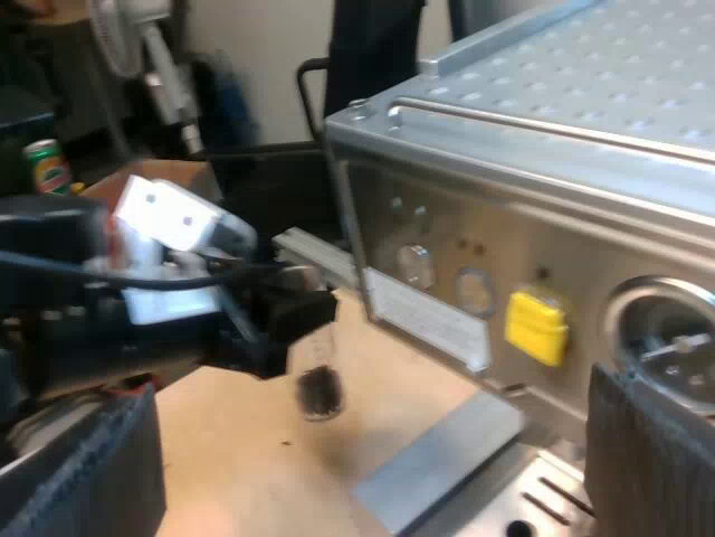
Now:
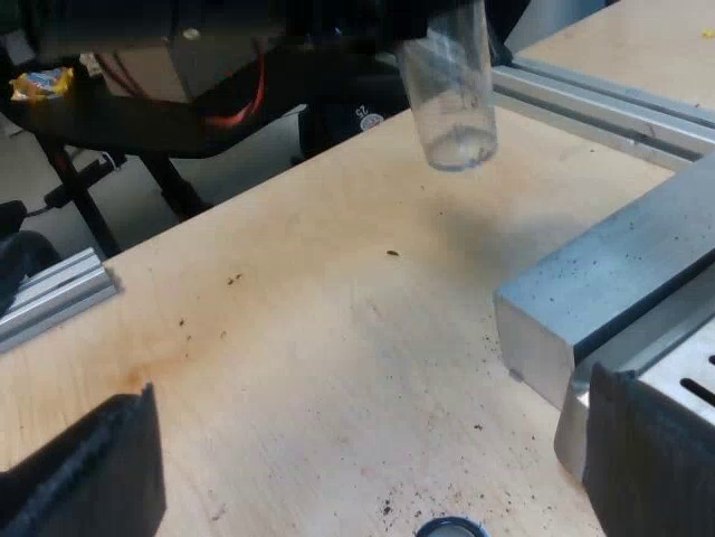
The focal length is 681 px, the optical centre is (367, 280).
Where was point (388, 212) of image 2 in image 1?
[283, 406]
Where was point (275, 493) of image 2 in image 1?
out of view
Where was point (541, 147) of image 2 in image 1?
[397, 349]
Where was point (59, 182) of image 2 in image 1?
out of view
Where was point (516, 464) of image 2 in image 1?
out of view
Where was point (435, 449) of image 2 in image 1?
out of view
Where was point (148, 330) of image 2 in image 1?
hidden
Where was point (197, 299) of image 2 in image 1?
hidden
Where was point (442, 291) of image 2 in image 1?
[321, 478]
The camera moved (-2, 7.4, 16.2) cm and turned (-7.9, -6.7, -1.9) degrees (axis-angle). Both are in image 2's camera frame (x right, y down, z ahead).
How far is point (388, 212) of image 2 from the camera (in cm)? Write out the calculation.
In image 1: (283, 406)
Lens distortion: small
With the camera's turn undone = (283, 406) rotated by (7.9, 6.7, 1.9) degrees = (361, 309)
Disparity in y = 309 - 212 = 97 px
Pixels from centre = 309 - 280 = 29 px
Depth = (focal length × move down - pixels from centre × move ahead) / disparity = (681 × 7.4 - 29 × 16.2) / 97 = (5039.4 - 469.8) / 97 = 4569.6 / 97 = 47.1 cm
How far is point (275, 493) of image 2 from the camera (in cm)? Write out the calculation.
In image 1: out of view, so can't triangulate
Depth by eye ≈ 31.5 cm
